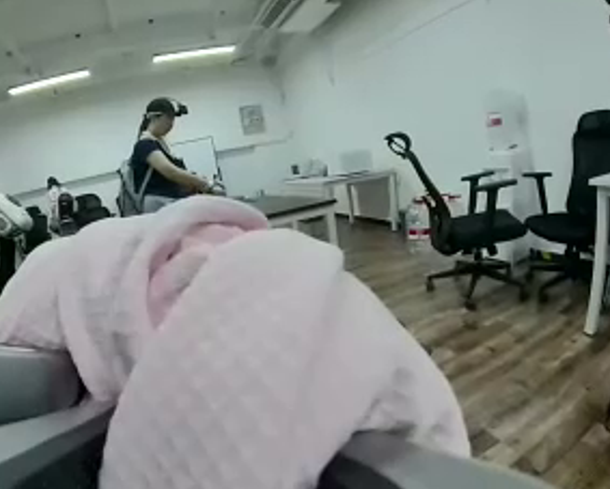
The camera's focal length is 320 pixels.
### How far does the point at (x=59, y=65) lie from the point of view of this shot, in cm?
355.4 cm

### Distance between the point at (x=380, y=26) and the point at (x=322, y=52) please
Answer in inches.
50.8 in

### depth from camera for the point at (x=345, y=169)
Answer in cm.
369.8 cm

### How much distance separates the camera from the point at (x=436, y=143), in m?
3.195 m

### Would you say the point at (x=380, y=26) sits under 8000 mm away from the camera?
yes

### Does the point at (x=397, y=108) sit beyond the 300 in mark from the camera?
no

